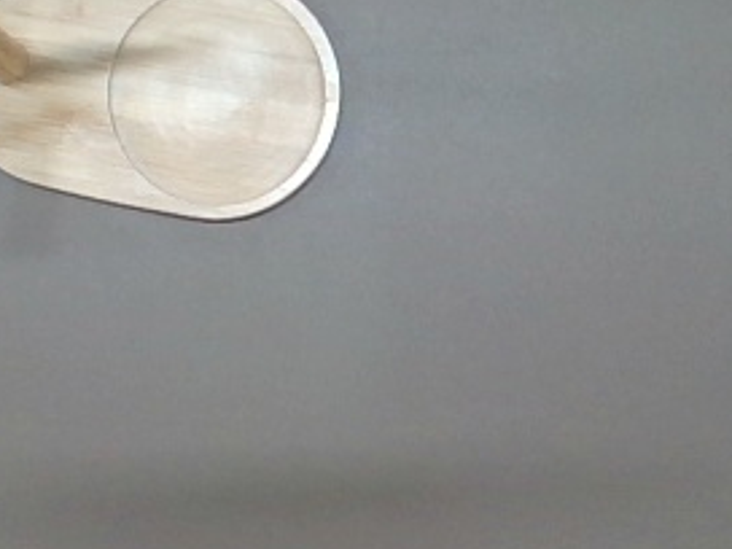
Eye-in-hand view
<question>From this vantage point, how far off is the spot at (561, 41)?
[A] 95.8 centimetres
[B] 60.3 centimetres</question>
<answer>B</answer>
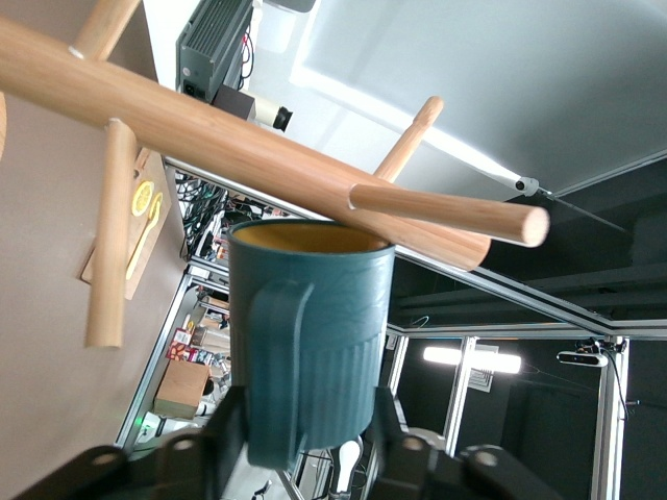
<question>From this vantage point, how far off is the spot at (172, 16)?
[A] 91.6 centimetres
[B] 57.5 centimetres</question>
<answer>B</answer>
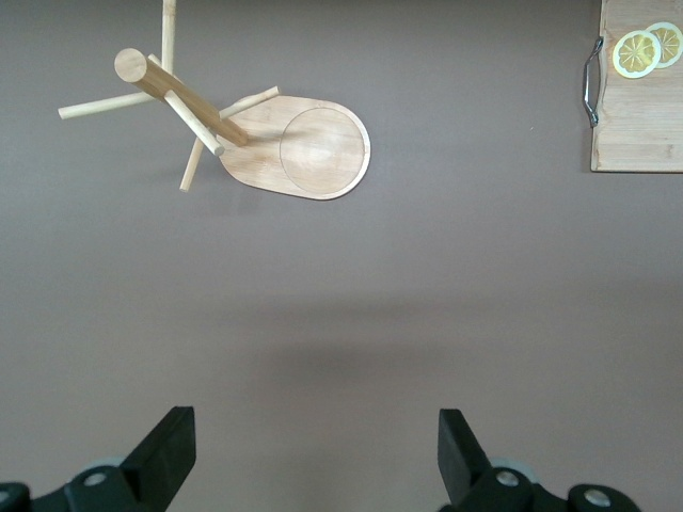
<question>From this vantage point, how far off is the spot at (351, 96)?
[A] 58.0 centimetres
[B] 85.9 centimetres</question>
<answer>A</answer>
